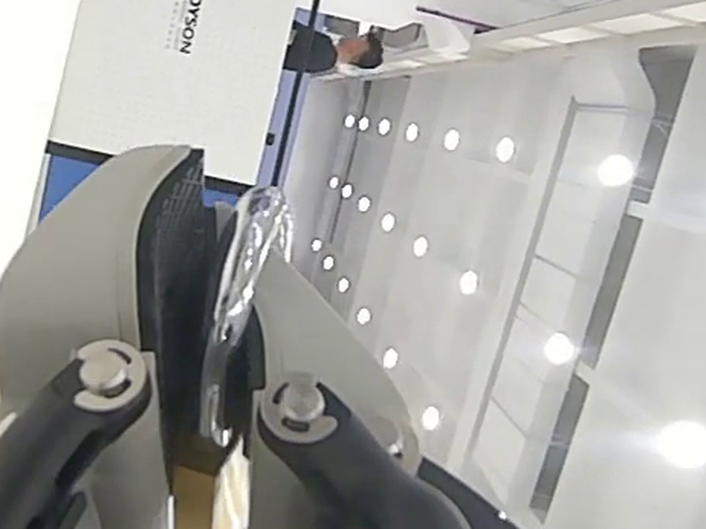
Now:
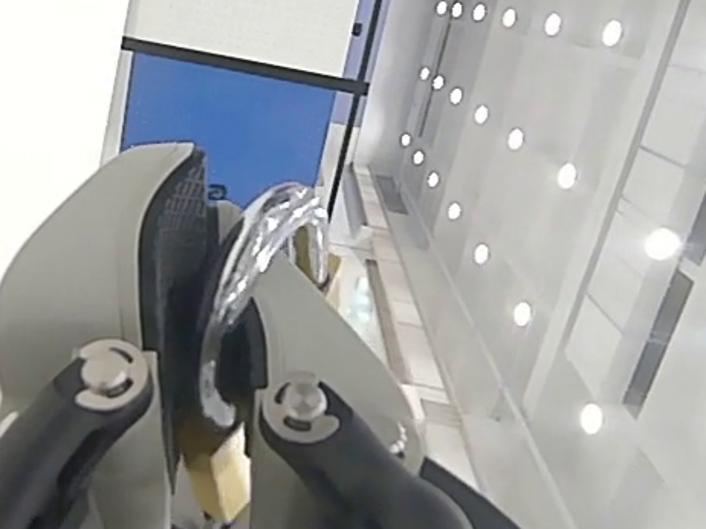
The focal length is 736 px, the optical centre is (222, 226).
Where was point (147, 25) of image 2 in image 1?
[69, 130]
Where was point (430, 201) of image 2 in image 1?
[341, 305]
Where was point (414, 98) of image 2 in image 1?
[324, 206]
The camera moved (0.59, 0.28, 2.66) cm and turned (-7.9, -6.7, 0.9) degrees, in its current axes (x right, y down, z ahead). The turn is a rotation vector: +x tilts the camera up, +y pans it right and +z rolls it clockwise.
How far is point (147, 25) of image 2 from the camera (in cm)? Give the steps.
Match in image 1: (69, 130)
Lens distortion: small
Without the rotation = (69, 130) rotated by (7.9, 6.7, -0.9) degrees = (152, 29)
Parallax in x = 152 − 147 = 5 px, too small to triangulate
Estimated depth ≈ 312.0 cm
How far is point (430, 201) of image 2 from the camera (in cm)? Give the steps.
Match in image 1: (341, 305)
Lens distortion: small
Without the rotation = (341, 305) rotated by (7.9, 6.7, -0.9) degrees = (431, 201)
Parallax in x = 431 − 430 = 1 px, too small to triangulate
Estimated depth ≈ 1137.7 cm
